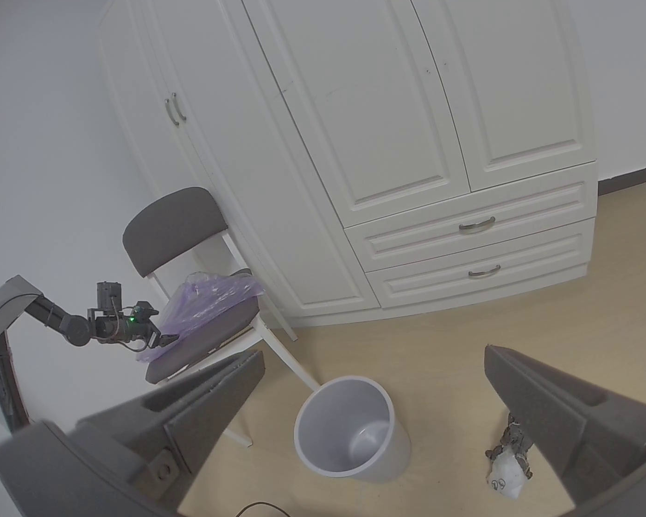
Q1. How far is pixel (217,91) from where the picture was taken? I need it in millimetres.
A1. 620

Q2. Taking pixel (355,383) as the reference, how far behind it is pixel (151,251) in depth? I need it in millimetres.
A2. 254

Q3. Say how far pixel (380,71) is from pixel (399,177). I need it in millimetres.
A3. 281

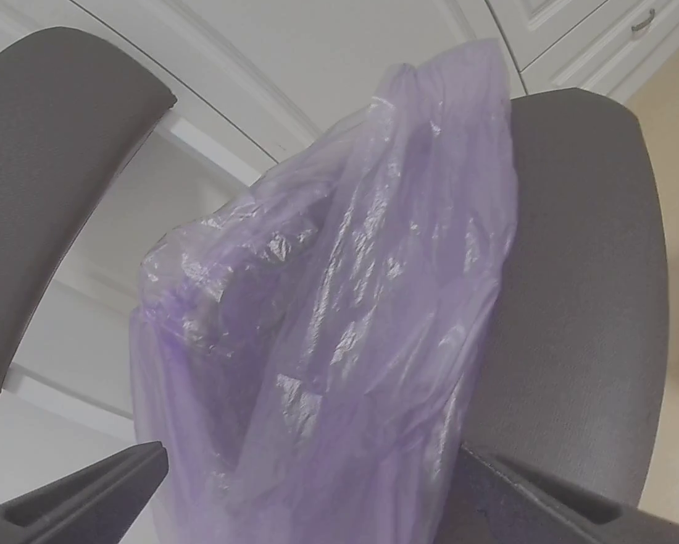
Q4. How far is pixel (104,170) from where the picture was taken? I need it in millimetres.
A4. 270

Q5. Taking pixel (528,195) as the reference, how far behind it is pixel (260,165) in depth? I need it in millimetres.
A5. 292

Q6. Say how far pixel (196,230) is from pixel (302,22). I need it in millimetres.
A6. 301

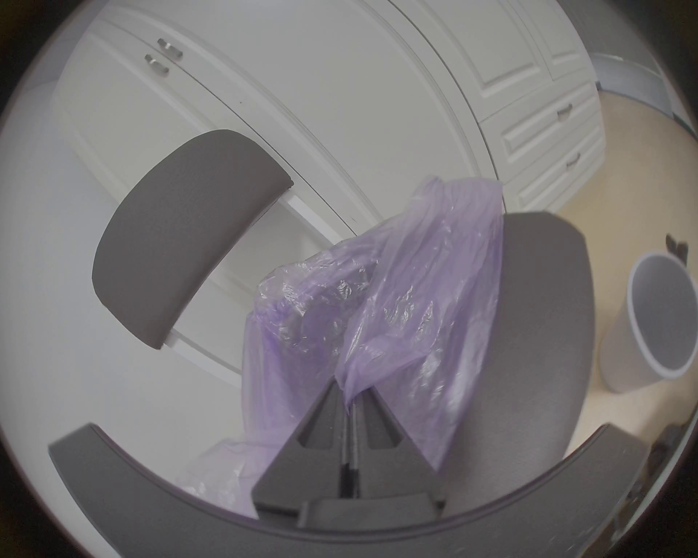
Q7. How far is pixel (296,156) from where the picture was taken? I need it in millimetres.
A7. 328

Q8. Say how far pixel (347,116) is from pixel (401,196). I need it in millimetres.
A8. 207

